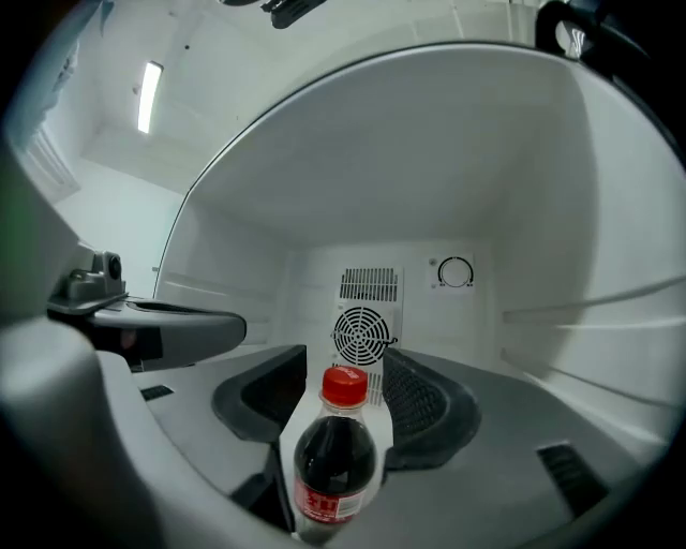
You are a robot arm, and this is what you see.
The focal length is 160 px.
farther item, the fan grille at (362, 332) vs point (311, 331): Point (311, 331).
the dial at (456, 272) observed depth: 8 inches.
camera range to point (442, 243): 8 inches.
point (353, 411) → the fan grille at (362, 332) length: 5 inches.
